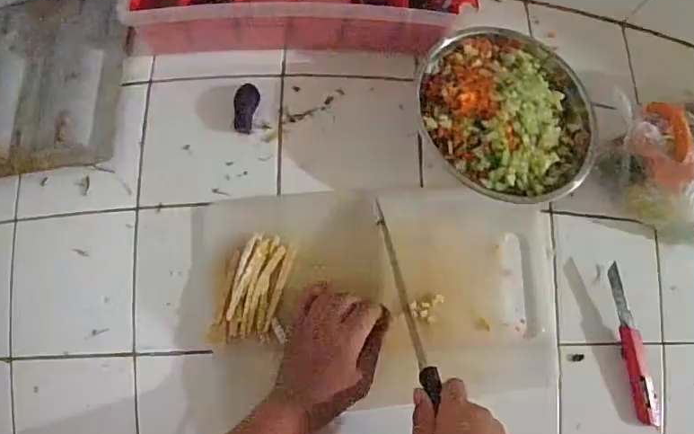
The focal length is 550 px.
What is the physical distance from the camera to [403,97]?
64.1 centimetres

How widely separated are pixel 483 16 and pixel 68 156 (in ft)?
1.74

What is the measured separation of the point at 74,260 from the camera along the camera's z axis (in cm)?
55.4

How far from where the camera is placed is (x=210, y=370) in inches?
20.69

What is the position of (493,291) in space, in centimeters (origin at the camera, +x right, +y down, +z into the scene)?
(15.9, 7.9, 58.5)

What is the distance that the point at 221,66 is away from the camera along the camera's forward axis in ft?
2.05

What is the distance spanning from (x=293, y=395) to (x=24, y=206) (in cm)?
38.1

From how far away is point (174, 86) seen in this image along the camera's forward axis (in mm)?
618

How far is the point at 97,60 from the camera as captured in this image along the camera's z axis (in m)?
0.59

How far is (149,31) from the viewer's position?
23.74 inches

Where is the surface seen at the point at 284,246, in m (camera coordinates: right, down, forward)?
(-0.064, 0.029, 0.570)

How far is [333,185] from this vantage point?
603 millimetres

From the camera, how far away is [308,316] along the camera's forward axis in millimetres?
518

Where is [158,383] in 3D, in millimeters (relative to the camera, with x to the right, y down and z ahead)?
(-195, 160, 522)
